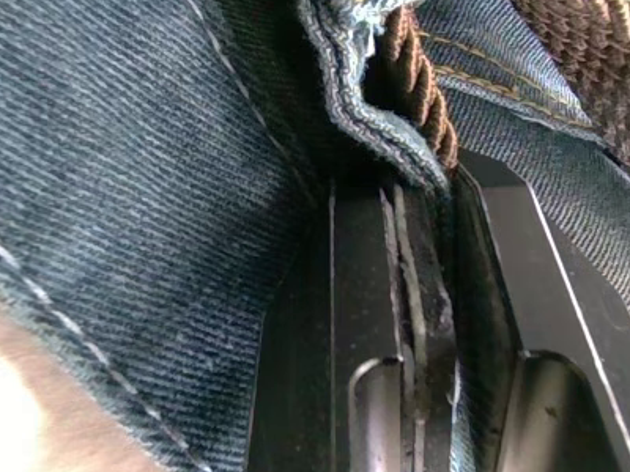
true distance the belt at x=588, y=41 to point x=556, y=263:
4.6 cm
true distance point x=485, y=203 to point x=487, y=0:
5.5 cm
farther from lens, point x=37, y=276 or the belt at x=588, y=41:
The belt at x=588, y=41
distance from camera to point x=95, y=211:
7.4 cm
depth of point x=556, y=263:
6.7 cm
